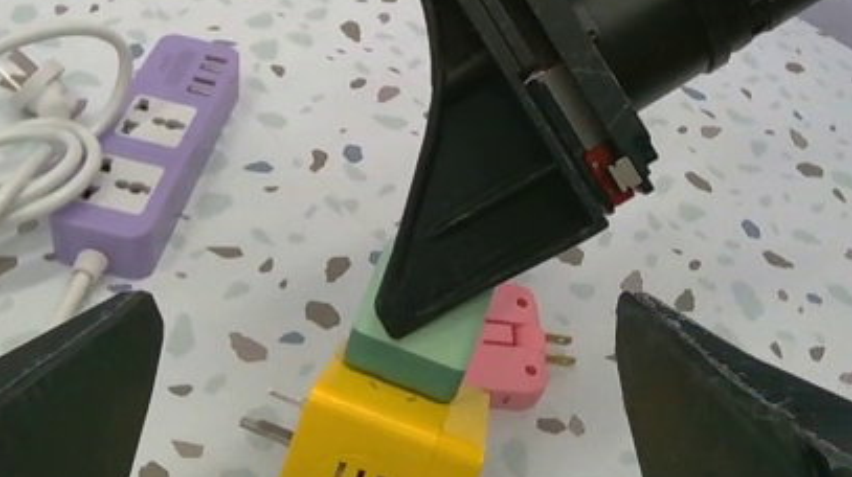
First claim: the purple power strip is nearer the camera than the yellow cube adapter. Second claim: the yellow cube adapter is nearer the camera than the purple power strip. Which is true, the second claim or the first claim? Answer in JSON. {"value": "the second claim"}
To stack the yellow cube adapter on top of the pink plug, which way across the picture must the yellow cube adapter be moved, right or left? Answer in JSON. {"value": "right"}
Moving the purple power strip the greatest distance sideways to touch a side border, which border, left or right, would it touch? Answer in JSON. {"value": "right"}
In a per-half count of items, which half's total, left or right, does the purple power strip add to? Answer in JSON. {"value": "left"}
Would it be false to say the yellow cube adapter is to the left of the pink plug from the camera's view? Answer in JSON. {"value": "no"}
Using a heat-style depth colormap where near is light and far is dark, would the purple power strip or the yellow cube adapter be the darker patch? Answer the purple power strip or the yellow cube adapter. Answer in JSON. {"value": "the purple power strip"}
